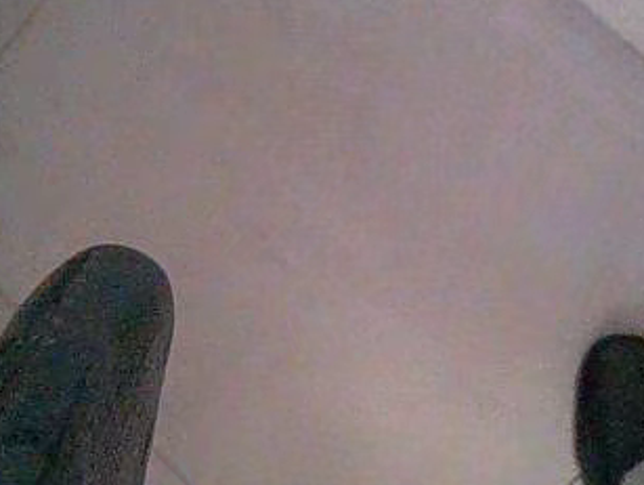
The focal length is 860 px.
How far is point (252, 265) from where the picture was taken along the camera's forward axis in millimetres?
674

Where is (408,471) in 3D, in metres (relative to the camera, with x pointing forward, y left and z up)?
(0.649, -0.066, -0.174)

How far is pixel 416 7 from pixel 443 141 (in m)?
0.10

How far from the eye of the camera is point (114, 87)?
698mm

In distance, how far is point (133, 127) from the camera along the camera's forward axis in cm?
69.5

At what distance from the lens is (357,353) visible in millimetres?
656

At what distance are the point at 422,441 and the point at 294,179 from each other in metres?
0.22

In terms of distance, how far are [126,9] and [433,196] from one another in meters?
0.29

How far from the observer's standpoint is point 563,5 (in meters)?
0.62

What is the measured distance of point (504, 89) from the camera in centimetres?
63.3

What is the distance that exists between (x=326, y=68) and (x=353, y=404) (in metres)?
0.26

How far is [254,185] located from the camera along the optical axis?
67.4 cm

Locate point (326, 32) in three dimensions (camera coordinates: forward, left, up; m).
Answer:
(0.660, -0.004, 0.161)

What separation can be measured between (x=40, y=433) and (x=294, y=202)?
60.2 centimetres

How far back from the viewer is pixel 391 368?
0.65 m

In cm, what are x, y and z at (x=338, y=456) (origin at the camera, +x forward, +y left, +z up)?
(65.9, -1.3, -16.5)

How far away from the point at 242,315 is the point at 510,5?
312 millimetres

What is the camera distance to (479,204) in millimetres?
639
